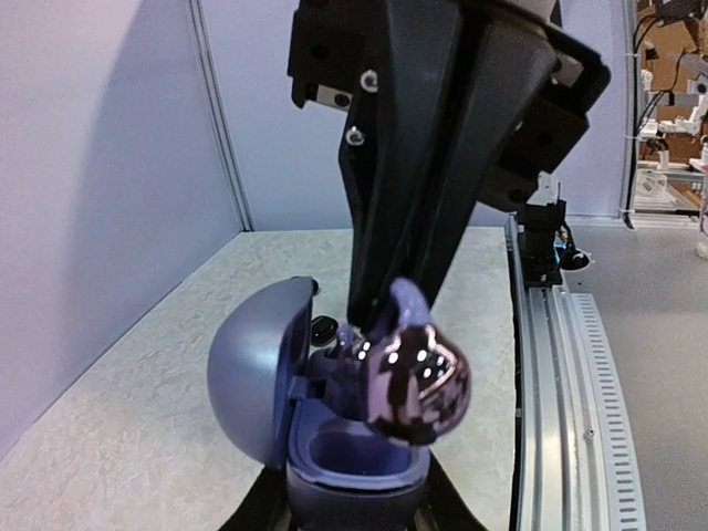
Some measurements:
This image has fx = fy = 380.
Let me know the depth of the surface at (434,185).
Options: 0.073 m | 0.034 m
0.073 m
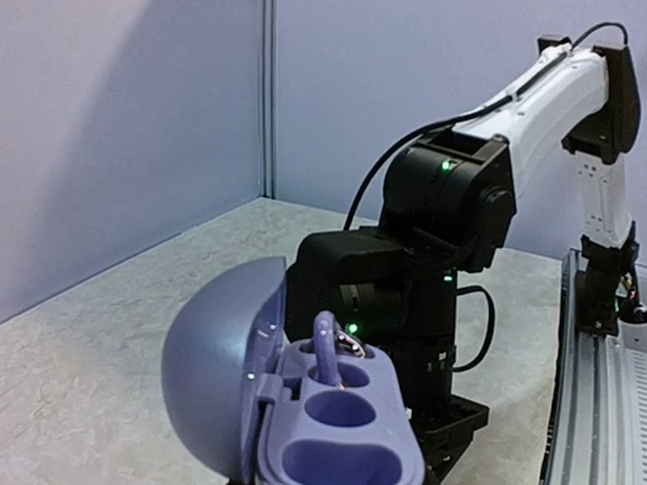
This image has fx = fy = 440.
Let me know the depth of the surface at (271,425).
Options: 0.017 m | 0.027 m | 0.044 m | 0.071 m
0.071 m
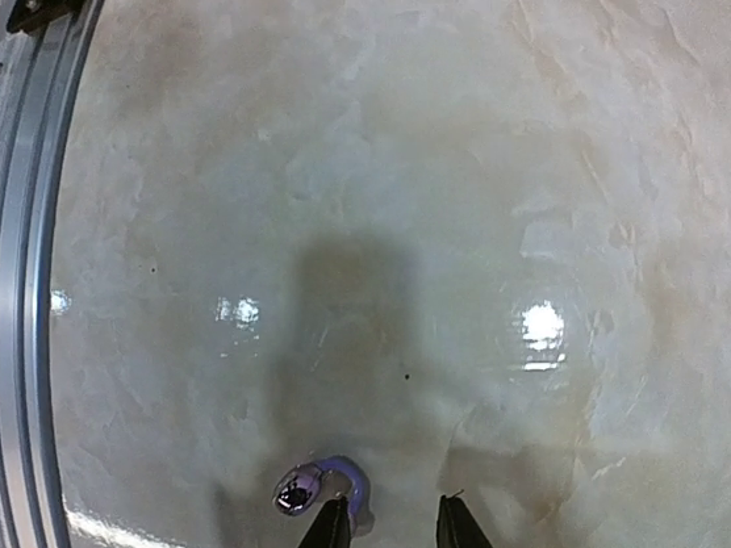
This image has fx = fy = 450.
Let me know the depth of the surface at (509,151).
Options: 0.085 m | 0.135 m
0.135 m
